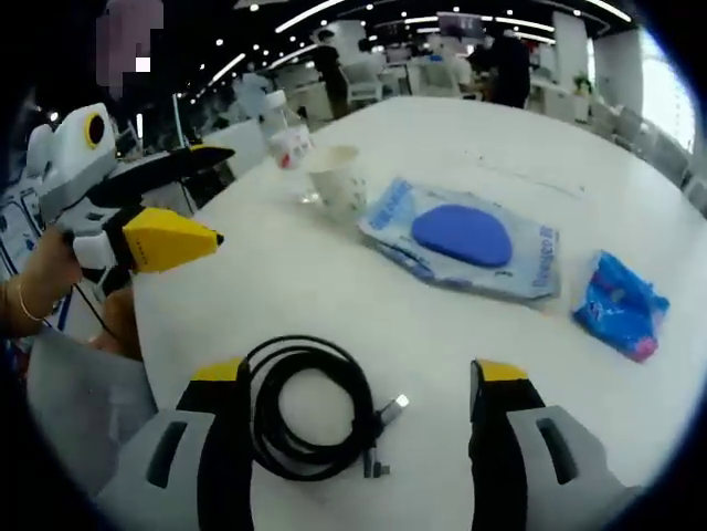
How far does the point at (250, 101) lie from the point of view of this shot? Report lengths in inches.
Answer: approximately 86.6 inches
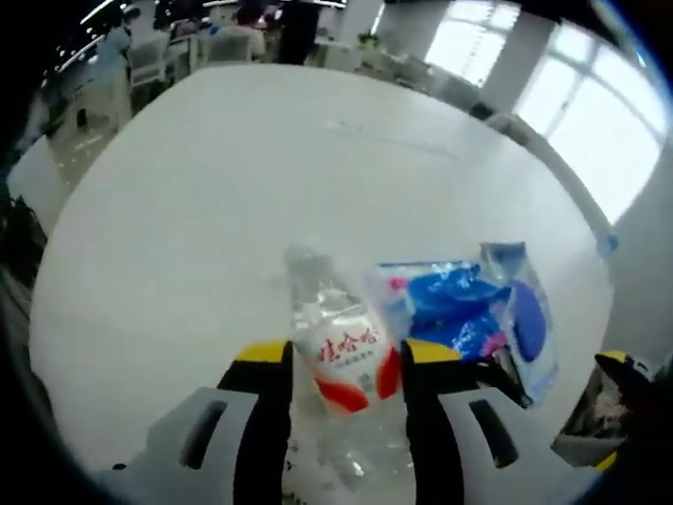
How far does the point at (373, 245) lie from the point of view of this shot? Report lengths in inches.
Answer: approximately 8.5 inches
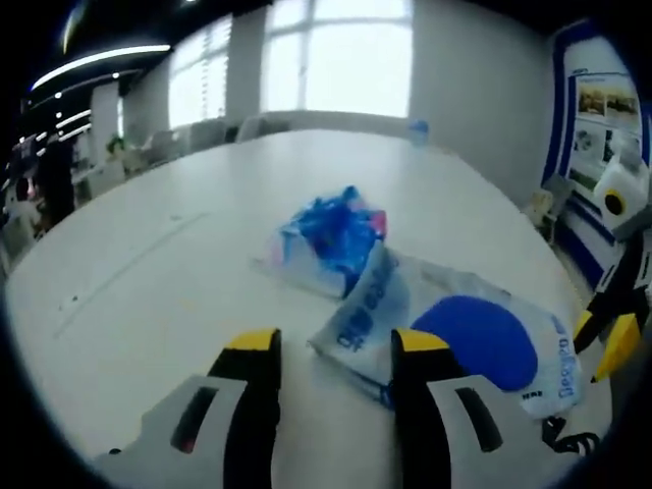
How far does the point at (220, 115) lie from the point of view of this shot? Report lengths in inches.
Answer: approximately 95.0 inches
